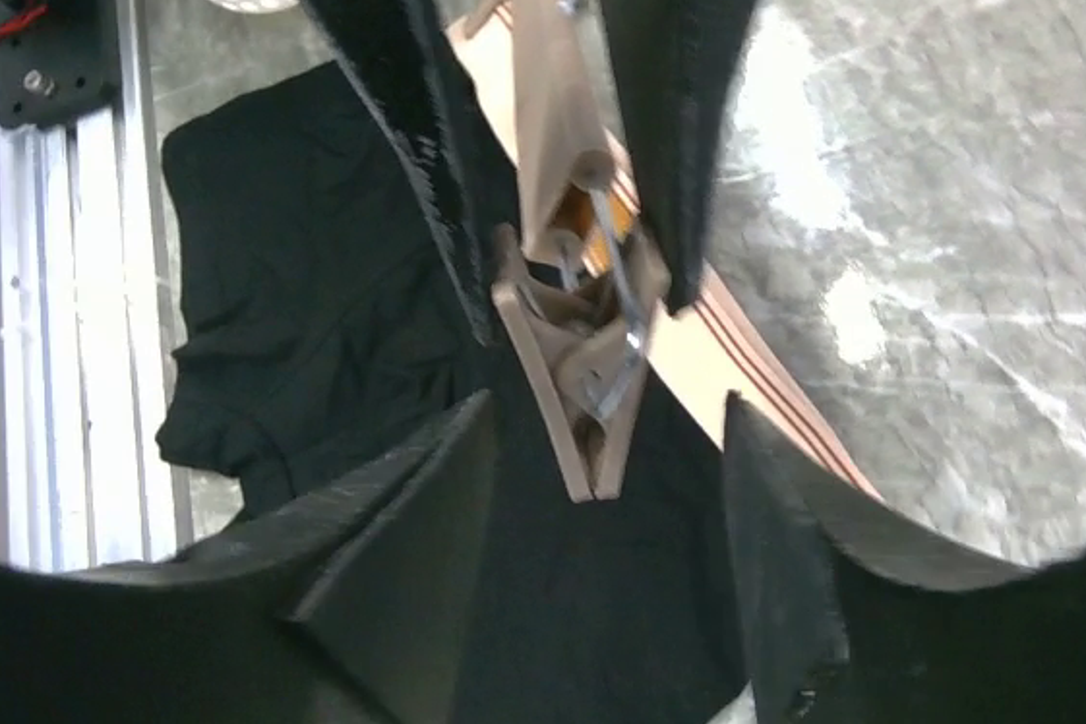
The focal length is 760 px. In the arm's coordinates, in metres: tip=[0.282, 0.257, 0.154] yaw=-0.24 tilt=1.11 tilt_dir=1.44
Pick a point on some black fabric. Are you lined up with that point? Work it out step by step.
Black fabric: pixel (331, 339)
Spot straight below the gripper: (604, 415)
Gap right in the picture ~ -0.159 m
Gap up in the picture ~ 0.050 m
Picture right, in the arm's axes = (cos(yaw), sin(yaw)) = (cos(-0.24), sin(-0.24)) = (0.971, -0.238)
Picture up, in the arm's axes = (-sin(yaw), cos(yaw)) = (0.238, 0.971)
Move = gap right * picture right + gap up * picture up = -0.159 * (0.971, -0.238) + 0.050 * (0.238, 0.971) = (-0.142, 0.086) m
Target = tip + move = (0.282, 0.257) + (-0.142, 0.086) = (0.140, 0.343) m
Length of the move = sqrt((-0.142)**2 + 0.086**2) = 0.166 m
Lined up (within 0.02 m)? 0.166 >= 0.02, so no
